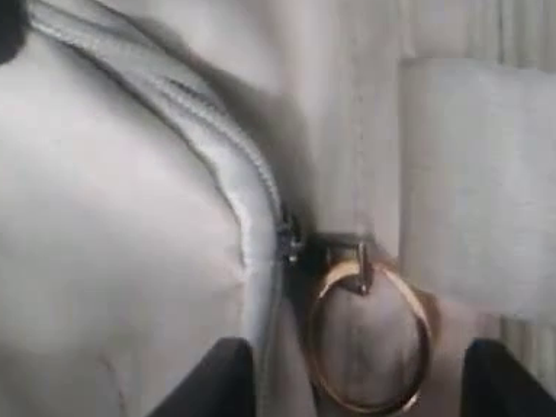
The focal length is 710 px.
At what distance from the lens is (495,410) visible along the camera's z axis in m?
0.094

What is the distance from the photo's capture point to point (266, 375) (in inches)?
5.06

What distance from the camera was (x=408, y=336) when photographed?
0.126 meters

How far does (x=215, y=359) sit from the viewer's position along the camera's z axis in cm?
10.6

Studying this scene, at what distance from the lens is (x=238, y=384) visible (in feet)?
0.337

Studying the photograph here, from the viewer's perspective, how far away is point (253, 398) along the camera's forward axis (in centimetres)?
11.4

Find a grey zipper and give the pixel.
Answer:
(199, 118)

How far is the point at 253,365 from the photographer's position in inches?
4.44
